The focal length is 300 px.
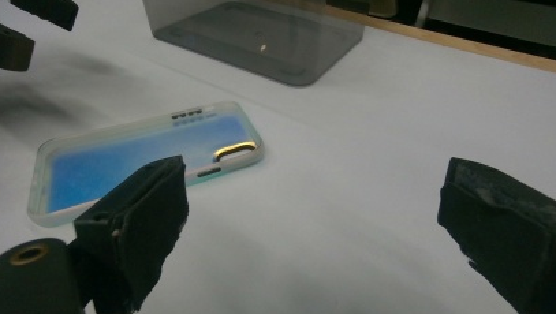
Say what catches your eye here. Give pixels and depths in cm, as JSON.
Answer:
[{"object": "case", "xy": [116, 161], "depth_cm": 21.3}]

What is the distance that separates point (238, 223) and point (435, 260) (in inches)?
4.46

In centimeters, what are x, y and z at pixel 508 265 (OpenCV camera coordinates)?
(5.2, 2.4, 6.6)

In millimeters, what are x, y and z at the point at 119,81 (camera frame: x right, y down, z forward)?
(-155, -74, 290)

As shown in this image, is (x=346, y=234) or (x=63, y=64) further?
(x=63, y=64)

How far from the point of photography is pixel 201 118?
0.820 ft

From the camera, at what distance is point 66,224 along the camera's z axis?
0.581 ft

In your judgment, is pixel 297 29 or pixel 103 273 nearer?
pixel 103 273

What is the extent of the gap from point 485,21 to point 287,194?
1.685 meters

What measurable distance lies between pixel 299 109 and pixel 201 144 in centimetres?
9.1

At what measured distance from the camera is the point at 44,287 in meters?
0.051

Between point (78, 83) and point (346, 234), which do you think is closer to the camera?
point (346, 234)

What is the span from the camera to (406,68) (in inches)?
12.58

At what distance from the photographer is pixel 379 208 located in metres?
0.187

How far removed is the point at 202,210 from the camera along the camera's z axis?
185mm

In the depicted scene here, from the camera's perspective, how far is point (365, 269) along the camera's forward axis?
15.9 centimetres

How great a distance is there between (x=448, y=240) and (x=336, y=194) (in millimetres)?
70

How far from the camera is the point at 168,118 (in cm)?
24.9
